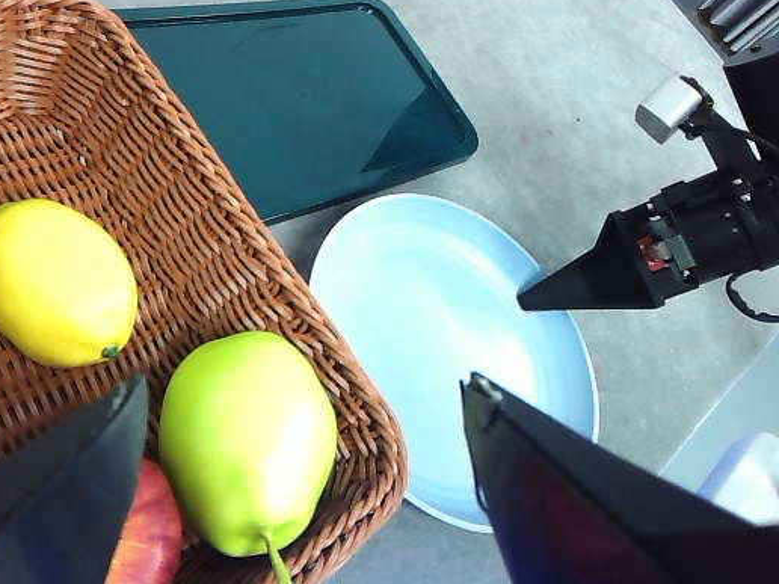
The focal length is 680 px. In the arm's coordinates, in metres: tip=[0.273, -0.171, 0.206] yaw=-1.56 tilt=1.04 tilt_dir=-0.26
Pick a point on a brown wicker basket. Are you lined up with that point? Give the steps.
Brown wicker basket: pixel (192, 184)
Where the gripper would land, going straight down: (113, 582)
Gap right in the picture ≈ 0.001 m
Gap up in the picture ≈ 0.166 m
Picture right, in the arm's axes = (cos(yaw), sin(yaw)) = (cos(-1.56), sin(-1.56)) = (0.011, -1.000)
Picture up, in the arm's axes = (-sin(yaw), cos(yaw)) = (1.000, 0.011)
Move = gap right * picture right + gap up * picture up = 0.001 * (0.011, -1.000) + 0.166 * (1.000, 0.011) = (0.166, 0.001) m
New position = tip + move = (0.273, -0.171) + (0.166, 0.001) = (0.439, -0.170) m
Length of the move = sqrt(0.166^2 + 0.001^2) = 0.166 m
Lined up (within 0.02 m)? 0.166 >= 0.02, so no
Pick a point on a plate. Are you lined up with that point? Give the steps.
Plate: pixel (447, 334)
Where the gripper would land, going straight down: (113, 582)
Gap right in the picture ≈ 0.182 m
Gap up in the picture ≈ 0.154 m
Picture right, in the arm's axes = (cos(yaw), sin(yaw)) = (cos(-1.56), sin(-1.56)) = (0.011, -1.000)
Picture up, in the arm's axes = (-sin(yaw), cos(yaw)) = (1.000, 0.011)
Move = gap right * picture right + gap up * picture up = 0.182 * (0.011, -1.000) + 0.154 * (1.000, 0.011) = (0.156, -0.180) m
New position = tip + move = (0.273, -0.171) + (0.156, -0.180) = (0.429, -0.351) m
Length of the move = sqrt(0.156^2 + (-0.180)^2) = 0.238 m
Lined up (within 0.02 m)? 0.238 >= 0.02, so no
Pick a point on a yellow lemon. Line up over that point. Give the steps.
Yellow lemon: pixel (52, 281)
Where the gripper would land, going straight down: (113, 582)
Gap right in the picture ≈ -0.050 m
Gap up in the picture ≈ 0.095 m
Picture right, in the arm's axes = (cos(yaw), sin(yaw)) = (cos(-1.56), sin(-1.56)) = (0.011, -1.000)
Picture up, in the arm's axes = (-sin(yaw), cos(yaw)) = (1.000, 0.011)
Move = gap right * picture right + gap up * picture up = -0.050 * (0.011, -1.000) + 0.095 * (1.000, 0.011) = (0.094, 0.051) m
New position = tip + move = (0.273, -0.171) + (0.094, 0.051) = (0.367, -0.120) m
Length of the move = sqrt(0.094^2 + 0.051^2) = 0.107 m
Lined up before moving (within 0.02 m)? 0.107 >= 0.02, so no
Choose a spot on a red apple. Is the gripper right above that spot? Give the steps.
Red apple: pixel (138, 547)
Where the gripper would land, going straight down: (113, 582)
Gap right in the picture ≈ -0.038 m, after correcting for the viewing angle (in raw pixels, the point is right of the landing spot)
Gap up in the picture ≈ -0.042 m, after correcting for the viewing angle (in raw pixels, the point is above the landing spot)
Picture right, in the arm's axes = (cos(yaw), sin(yaw)) = (cos(-1.56), sin(-1.56)) = (0.011, -1.000)
Picture up, in the arm's axes = (-sin(yaw), cos(yaw)) = (1.000, 0.011)
Move = gap right * picture right + gap up * picture up = -0.038 * (0.011, -1.000) + (-0.042) * (1.000, 0.011) = (-0.042, 0.038) m
New position = tip + move = (0.273, -0.171) + (-0.042, 0.038) = (0.231, -0.133) m
Length of the move = sqrt((-0.042)^2 + 0.038^2) = 0.057 m
Lined up (within 0.02 m)? 0.057 >= 0.02, so no
